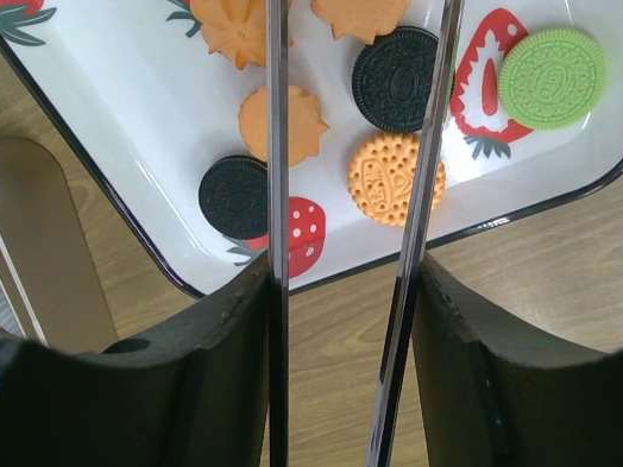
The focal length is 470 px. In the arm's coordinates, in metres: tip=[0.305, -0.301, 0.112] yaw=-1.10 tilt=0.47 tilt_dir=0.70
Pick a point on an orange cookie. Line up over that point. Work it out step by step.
Orange cookie: pixel (382, 172)
Where the gripper would land: (366, 168)
Offset right in the image ≈ 0.008 m
Offset up in the image ≈ -0.003 m
Image right, in the arm's axes = (cos(yaw), sin(yaw)) = (cos(-1.10), sin(-1.10)) = (0.454, -0.891)
Image up, in the arm's axes = (-sin(yaw), cos(yaw)) = (0.891, 0.454)
Move = offset right × image right + offset up × image up = 0.008 × (0.454, -0.891) + (-0.003) × (0.891, 0.454) = (0.001, -0.008) m
Target = tip + move = (0.305, -0.301) + (0.001, -0.008) = (0.306, -0.309) m
Distance to move = √(0.001² + (-0.008)²) = 0.008 m
Lined up already (within 0.02 m)? 0.008 < 0.02, so yes
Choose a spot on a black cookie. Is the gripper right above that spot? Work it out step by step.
Black cookie: pixel (233, 187)
Where the gripper would land: (366, 168)
Offset right in the image ≈ -0.069 m
Offset up in the image ≈ -0.013 m
Image right, in the arm's axes = (cos(yaw), sin(yaw)) = (cos(-1.10), sin(-1.10)) = (0.454, -0.891)
Image up, in the arm's axes = (-sin(yaw), cos(yaw)) = (0.891, 0.454)
Move = offset right × image right + offset up × image up = -0.069 × (0.454, -0.891) + (-0.013) × (0.891, 0.454) = (-0.043, 0.056) m
Target = tip + move = (0.305, -0.301) + (-0.043, 0.056) = (0.262, -0.245) m
Distance to move = √((-0.043)² + 0.056²) = 0.071 m
Lined up (within 0.02 m)? 0.071 ≥ 0.02, so no
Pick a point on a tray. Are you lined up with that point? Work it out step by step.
Tray: pixel (90, 21)
Where the gripper would land: (366, 168)
Offset right in the image ≈ -0.135 m
Offset up in the image ≈ 0.066 m
Image right, in the arm's axes = (cos(yaw), sin(yaw)) = (cos(-1.10), sin(-1.10)) = (0.454, -0.891)
Image up, in the arm's axes = (-sin(yaw), cos(yaw)) = (0.891, 0.454)
Move = offset right × image right + offset up × image up = -0.135 × (0.454, -0.891) + 0.066 × (0.891, 0.454) = (-0.002, 0.150) m
Target = tip + move = (0.305, -0.301) + (-0.002, 0.150) = (0.303, -0.151) m
Distance to move = √((-0.002)² + 0.150²) = 0.150 m
Lined up (within 0.02 m)? 0.150 ≥ 0.02, so no
